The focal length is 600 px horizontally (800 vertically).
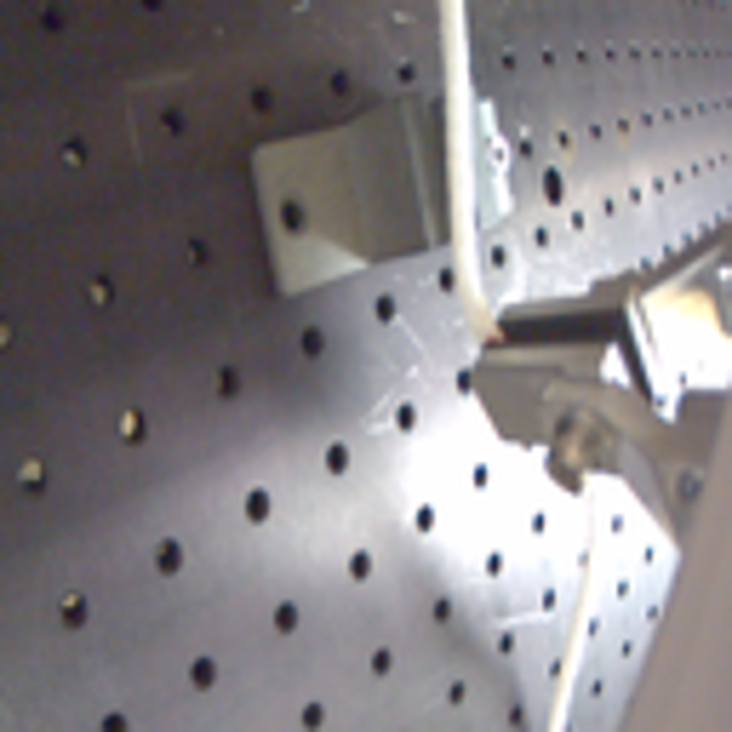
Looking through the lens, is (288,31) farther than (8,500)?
Yes

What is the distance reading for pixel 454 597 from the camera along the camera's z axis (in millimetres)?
187

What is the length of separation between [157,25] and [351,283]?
72 millimetres

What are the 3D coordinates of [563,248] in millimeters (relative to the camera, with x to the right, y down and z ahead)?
(72, -35, 218)

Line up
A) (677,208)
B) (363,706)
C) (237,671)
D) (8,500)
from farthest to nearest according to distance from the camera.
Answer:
(677,208), (363,706), (237,671), (8,500)

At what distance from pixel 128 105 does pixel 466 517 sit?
134mm

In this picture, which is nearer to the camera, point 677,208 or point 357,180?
point 357,180

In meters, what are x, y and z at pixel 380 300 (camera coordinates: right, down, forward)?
(0.003, -0.016, 0.177)

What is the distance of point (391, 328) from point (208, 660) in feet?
0.278

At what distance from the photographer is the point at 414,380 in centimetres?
17.6

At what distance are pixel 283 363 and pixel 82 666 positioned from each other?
0.075 meters

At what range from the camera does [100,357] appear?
0.125 m

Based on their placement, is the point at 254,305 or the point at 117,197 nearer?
the point at 117,197

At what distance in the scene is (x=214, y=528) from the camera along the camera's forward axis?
14.1 centimetres

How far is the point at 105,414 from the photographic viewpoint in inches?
4.95

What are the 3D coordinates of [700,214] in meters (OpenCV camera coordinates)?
(0.182, -0.065, 0.295)

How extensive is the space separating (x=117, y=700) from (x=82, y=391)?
55mm

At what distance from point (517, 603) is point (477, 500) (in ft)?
0.124

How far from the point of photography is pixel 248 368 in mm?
146

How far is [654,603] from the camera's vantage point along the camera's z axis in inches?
10.55

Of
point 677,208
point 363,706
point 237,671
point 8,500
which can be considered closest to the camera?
point 8,500

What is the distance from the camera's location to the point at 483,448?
193 mm

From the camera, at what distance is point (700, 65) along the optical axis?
0.304m
